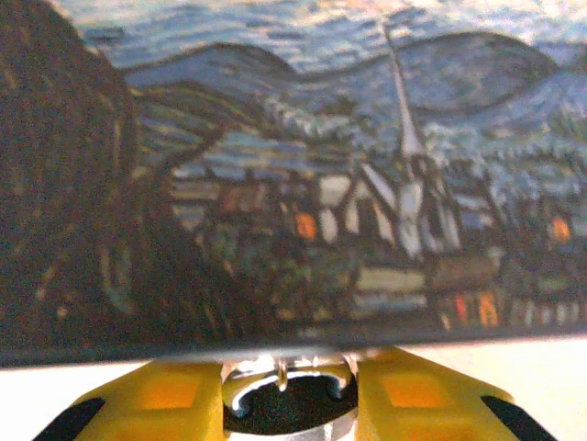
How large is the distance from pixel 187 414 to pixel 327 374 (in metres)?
0.027

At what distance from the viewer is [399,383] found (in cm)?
6.7

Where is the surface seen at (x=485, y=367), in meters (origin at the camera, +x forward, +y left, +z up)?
(0.334, -0.185, -0.136)

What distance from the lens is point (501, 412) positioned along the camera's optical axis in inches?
2.27

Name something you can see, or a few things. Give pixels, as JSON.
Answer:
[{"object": "rectangular tin", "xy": [320, 139]}]

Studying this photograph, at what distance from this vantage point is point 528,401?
37.9 cm

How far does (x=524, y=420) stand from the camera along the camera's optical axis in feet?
0.183

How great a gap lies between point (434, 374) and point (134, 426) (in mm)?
53

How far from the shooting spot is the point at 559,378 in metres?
0.395

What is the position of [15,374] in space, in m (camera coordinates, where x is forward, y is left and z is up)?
(0.176, 0.135, -0.075)

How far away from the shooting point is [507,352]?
344 millimetres

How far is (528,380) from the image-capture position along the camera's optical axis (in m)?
0.370

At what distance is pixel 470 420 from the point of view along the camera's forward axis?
5.5 centimetres
